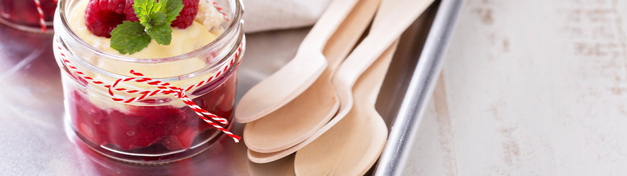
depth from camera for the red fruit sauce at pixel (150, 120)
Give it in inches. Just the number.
15.1
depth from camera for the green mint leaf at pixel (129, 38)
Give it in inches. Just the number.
14.6
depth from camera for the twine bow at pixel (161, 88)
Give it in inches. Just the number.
14.6
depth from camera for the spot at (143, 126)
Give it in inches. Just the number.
15.2
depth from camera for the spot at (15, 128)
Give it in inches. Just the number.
16.4
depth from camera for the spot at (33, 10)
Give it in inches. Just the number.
18.2
